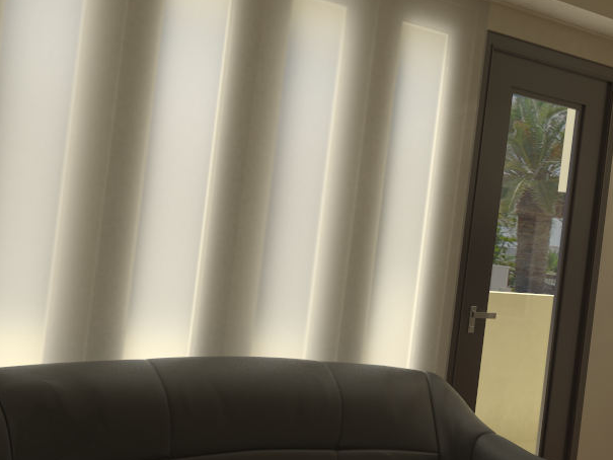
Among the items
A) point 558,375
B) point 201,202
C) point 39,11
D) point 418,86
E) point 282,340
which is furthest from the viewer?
point 558,375

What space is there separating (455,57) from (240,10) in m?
1.11

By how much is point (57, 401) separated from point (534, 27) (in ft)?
9.35

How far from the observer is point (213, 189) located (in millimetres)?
3525

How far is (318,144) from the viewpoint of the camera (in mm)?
3758

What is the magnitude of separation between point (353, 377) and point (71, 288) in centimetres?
112

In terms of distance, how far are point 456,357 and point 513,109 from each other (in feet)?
4.13

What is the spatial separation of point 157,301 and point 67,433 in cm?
70

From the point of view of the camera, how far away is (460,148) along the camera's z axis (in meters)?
4.17

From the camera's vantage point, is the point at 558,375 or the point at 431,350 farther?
the point at 558,375

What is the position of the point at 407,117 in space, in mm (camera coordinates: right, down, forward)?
(453, -505, 3990)

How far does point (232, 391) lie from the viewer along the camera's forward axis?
321cm

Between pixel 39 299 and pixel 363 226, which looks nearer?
pixel 39 299

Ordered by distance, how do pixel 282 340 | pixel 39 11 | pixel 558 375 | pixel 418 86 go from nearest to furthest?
1. pixel 39 11
2. pixel 282 340
3. pixel 418 86
4. pixel 558 375

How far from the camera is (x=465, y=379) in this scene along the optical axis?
434 cm

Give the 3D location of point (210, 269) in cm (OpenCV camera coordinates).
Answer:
(-37, 15, 354)

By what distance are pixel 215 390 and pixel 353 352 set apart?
918 millimetres

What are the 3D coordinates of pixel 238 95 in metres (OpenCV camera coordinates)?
(-0.27, -0.53, 3.55)

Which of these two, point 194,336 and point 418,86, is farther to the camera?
point 418,86

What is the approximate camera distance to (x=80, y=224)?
3.27 metres

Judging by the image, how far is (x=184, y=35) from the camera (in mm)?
3416

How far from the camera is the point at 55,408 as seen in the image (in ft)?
9.48

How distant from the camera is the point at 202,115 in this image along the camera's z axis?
348cm
